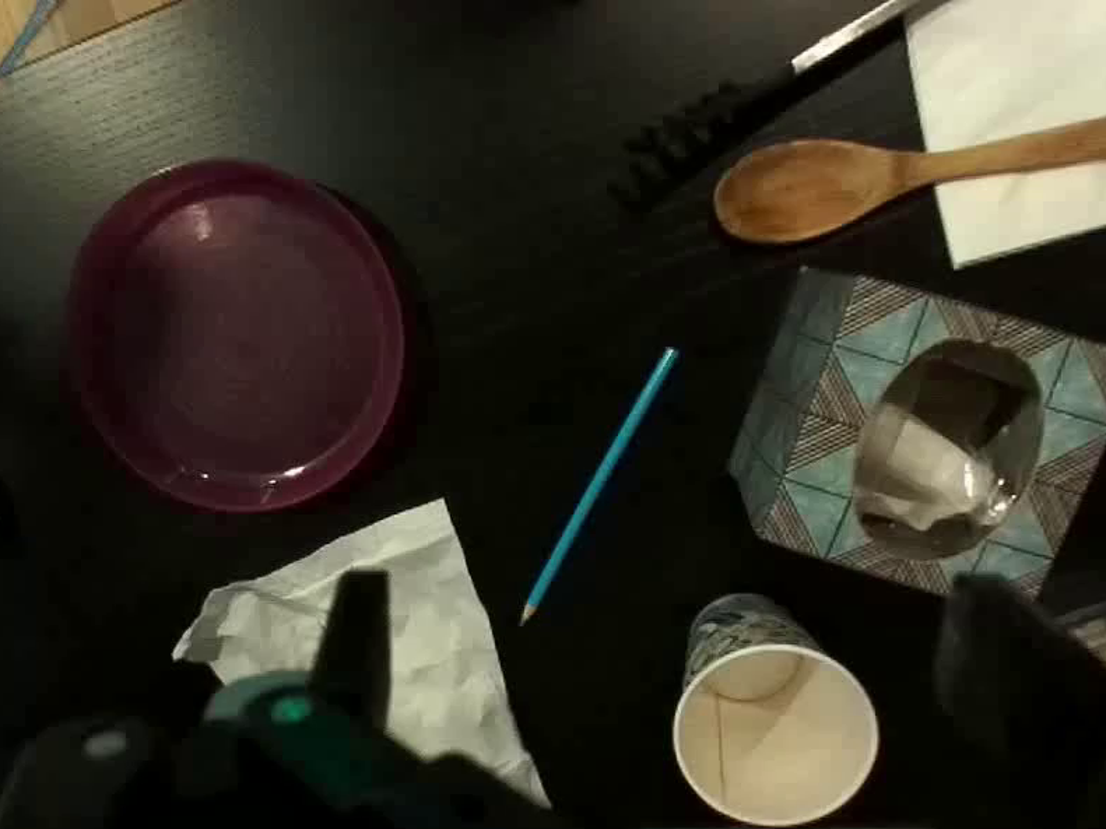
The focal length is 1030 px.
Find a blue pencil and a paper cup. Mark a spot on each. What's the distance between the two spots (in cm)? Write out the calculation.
Blue pencil: at (663, 368), depth ≈ 53.6 cm
Paper cup: at (775, 722), depth ≈ 54.0 cm
Offset in the image plane ≈ 19.5 cm
Depth offset = 54.0 − 53.6 = 0.4 cm
Distance = √(offset in the image plane² + depth offset²) = √(19.5² + 0.4²) = 19.5 cm
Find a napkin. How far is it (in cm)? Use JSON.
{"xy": [1024, 65], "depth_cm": 48.5}
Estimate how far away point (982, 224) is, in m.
0.501
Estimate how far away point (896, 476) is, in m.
0.450
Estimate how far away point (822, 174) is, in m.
0.503
